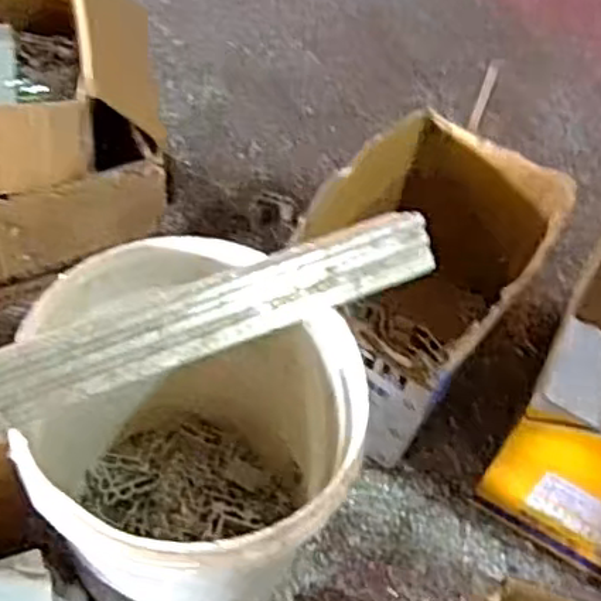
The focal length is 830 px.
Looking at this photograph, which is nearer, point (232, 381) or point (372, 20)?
point (232, 381)

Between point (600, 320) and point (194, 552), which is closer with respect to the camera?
point (194, 552)

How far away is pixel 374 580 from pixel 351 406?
31.7 cm

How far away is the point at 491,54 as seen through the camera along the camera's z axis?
1.586 m

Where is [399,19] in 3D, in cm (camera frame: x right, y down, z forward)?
(18.6, -53.4, 162.1)

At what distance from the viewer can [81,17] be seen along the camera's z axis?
38.14 inches

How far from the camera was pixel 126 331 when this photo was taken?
64.6cm

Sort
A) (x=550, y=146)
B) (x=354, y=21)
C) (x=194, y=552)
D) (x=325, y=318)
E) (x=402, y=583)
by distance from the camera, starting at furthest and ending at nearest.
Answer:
(x=354, y=21) > (x=550, y=146) > (x=402, y=583) > (x=325, y=318) > (x=194, y=552)

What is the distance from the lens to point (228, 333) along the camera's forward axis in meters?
0.678

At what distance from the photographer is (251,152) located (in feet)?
4.408

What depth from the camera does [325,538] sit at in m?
0.944

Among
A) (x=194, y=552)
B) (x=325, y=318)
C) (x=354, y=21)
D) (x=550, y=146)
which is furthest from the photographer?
(x=354, y=21)

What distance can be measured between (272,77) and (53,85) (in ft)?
1.649

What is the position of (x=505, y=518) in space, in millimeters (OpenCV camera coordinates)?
(238, 254, 974)

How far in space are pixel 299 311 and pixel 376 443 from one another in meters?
0.325

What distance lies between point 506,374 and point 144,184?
54.2 centimetres

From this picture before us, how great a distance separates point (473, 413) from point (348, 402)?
419 millimetres

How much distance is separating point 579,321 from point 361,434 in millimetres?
550

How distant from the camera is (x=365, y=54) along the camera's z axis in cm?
153.1

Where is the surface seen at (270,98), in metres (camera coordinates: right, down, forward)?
(-0.051, -0.336, 1.401)

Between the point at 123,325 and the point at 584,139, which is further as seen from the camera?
the point at 584,139

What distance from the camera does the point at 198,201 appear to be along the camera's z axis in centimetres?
124.7

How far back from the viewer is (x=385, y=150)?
997 mm
